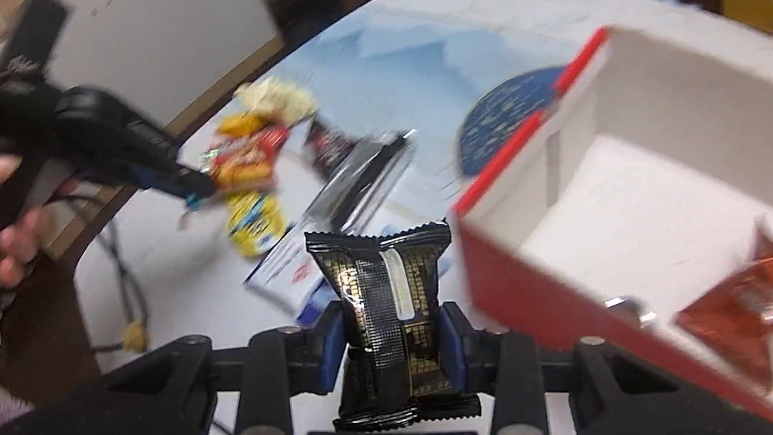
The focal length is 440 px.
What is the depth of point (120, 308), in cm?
37.5
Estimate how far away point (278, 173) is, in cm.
43.7
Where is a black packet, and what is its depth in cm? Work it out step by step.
Pixel: (384, 280)
Edge pixels: (379, 237), (408, 424)
Apparent size = √((408 − 379)² + (424 − 237)²) = 189 px
True size ≈ 5.9 cm
Depth = focal length × true size / apparent size = 440 × 5.9 / 189 = 13.7 cm
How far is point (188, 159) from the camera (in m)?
0.501
